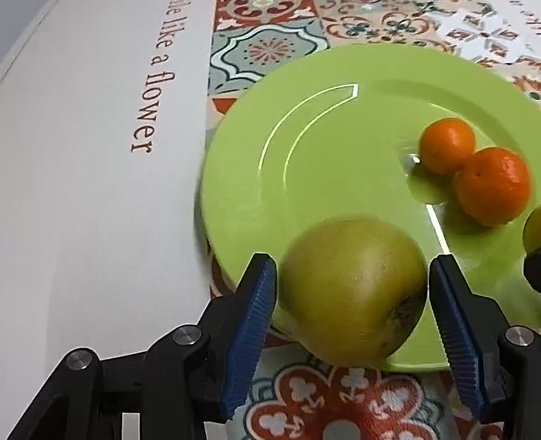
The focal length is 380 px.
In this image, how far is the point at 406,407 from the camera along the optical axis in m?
0.149

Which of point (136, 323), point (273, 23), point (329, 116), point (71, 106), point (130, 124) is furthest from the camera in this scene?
point (273, 23)

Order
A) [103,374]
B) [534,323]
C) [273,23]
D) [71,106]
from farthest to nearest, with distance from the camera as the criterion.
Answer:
1. [273,23]
2. [71,106]
3. [534,323]
4. [103,374]

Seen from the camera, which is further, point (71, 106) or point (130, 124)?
point (71, 106)

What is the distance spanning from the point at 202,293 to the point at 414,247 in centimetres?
11.8

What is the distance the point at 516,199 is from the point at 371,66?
138mm

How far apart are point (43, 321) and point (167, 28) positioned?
0.285m

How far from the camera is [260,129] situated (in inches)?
8.72

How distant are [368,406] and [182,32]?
336mm

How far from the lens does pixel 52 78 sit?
322 mm

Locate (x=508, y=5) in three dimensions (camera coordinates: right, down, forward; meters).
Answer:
(0.253, -0.232, 0.310)

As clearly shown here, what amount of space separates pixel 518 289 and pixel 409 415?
7.8 centimetres

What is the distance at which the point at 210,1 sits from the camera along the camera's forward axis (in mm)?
356

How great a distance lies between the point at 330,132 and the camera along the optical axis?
0.227 metres

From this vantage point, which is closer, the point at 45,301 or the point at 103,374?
the point at 103,374

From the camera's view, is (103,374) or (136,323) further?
(136,323)

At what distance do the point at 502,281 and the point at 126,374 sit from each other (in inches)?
6.42

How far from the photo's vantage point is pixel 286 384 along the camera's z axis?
16.3 cm

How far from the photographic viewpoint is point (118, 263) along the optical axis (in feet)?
0.679

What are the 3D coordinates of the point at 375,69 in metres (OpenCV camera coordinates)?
(0.070, -0.102, 0.239)

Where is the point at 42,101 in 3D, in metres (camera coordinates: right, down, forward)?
(-0.220, -0.098, 0.303)

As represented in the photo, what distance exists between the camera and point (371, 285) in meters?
0.097

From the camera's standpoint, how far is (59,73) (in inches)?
12.77
